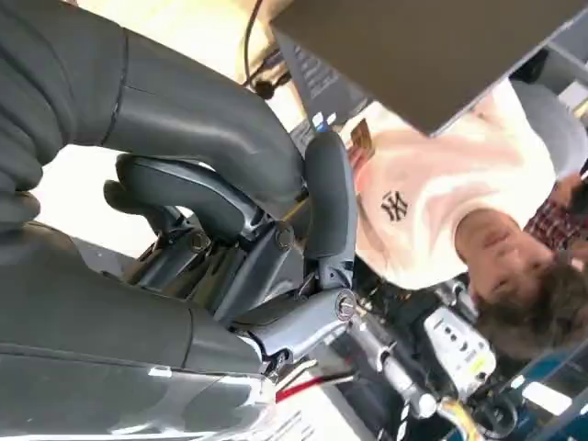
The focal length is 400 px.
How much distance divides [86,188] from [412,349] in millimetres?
1807

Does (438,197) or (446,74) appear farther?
(438,197)

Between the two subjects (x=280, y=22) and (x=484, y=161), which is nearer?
(x=280, y=22)

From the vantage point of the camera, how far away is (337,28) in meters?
0.382

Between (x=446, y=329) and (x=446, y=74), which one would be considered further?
(x=446, y=329)

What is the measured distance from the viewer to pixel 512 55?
0.280m

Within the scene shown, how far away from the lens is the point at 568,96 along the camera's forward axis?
2.494 m

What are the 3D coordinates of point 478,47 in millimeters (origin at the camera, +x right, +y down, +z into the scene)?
(142, -133, 298)

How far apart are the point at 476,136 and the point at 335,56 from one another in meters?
0.603

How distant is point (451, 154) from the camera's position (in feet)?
2.804

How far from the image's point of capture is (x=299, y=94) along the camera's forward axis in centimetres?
55.1

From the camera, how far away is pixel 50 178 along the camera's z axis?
16.30 inches

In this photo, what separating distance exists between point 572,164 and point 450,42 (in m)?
1.960

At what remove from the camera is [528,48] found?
27.7 centimetres

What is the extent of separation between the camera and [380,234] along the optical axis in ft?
3.172

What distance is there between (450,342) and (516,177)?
1260 mm

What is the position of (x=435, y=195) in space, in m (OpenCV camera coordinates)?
(0.310, -0.055, 0.856)

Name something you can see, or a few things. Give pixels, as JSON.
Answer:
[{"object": "card", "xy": [360, 140]}]
